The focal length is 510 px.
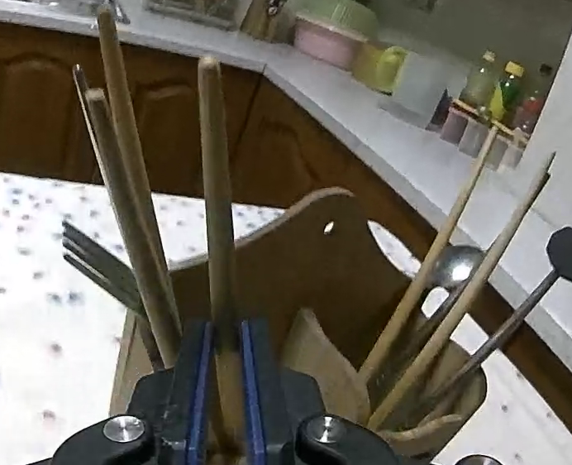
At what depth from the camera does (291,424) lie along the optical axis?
0.279 ft

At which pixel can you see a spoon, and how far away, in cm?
[451, 269], 24.2 cm

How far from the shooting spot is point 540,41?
3.684 feet

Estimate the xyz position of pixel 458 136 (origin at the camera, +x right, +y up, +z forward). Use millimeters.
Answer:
(395, 210, 1101)

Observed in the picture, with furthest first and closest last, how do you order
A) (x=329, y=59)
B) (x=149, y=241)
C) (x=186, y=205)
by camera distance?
(x=329, y=59) > (x=186, y=205) > (x=149, y=241)

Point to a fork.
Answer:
(100,261)

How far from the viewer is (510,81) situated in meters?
1.12

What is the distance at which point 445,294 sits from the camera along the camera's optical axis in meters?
0.55

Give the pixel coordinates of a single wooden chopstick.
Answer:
(217, 190)

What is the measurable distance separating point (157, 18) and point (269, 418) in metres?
1.45

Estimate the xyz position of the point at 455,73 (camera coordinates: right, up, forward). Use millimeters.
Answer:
(502, 451, 1380)

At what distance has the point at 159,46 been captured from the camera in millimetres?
1116

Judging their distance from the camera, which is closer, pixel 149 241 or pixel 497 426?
pixel 149 241

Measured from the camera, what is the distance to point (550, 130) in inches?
33.78

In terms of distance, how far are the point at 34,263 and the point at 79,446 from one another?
1.122 feet

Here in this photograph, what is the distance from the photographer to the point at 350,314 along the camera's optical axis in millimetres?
234

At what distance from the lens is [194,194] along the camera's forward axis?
1.36 meters

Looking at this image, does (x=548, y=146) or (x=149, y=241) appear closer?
(x=149, y=241)

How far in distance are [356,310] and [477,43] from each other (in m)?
1.33

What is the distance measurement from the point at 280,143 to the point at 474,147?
17.17 inches

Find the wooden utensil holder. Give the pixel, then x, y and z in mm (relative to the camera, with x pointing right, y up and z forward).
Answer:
[311, 240], at (10, -3, 203)
